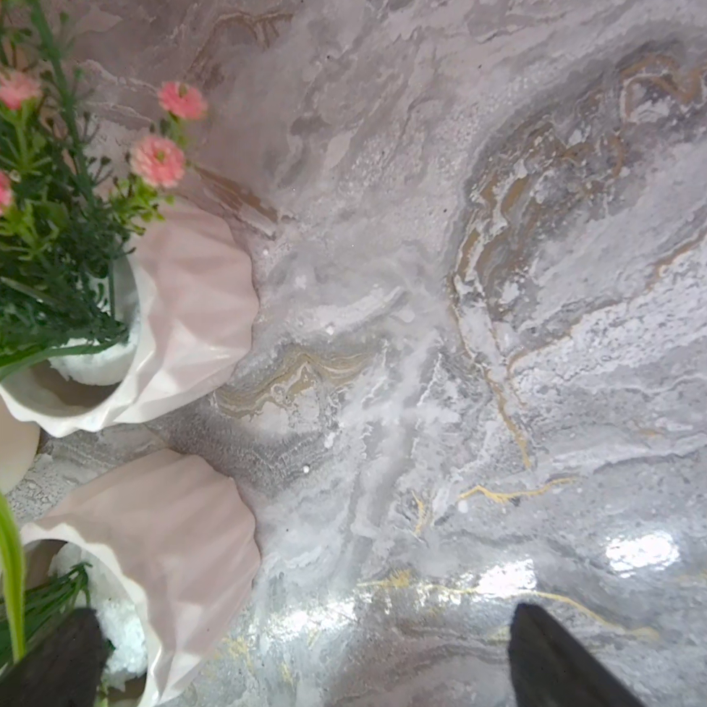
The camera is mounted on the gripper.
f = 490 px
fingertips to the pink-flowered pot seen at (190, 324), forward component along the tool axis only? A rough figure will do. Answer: roughly 10 cm
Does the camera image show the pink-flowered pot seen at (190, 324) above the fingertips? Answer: yes
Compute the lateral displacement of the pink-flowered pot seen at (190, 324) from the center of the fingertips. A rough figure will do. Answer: left 4 cm
